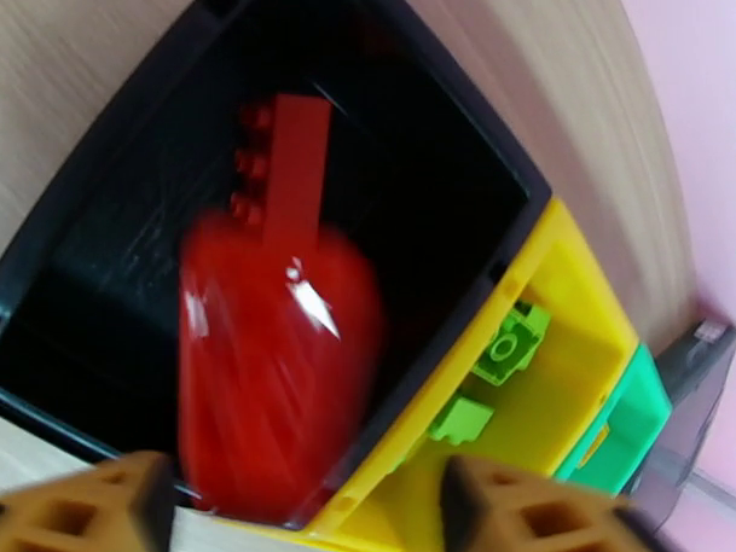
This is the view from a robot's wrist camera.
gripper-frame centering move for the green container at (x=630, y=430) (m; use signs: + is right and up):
0.222, -0.161
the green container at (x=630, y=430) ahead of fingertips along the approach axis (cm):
11.7
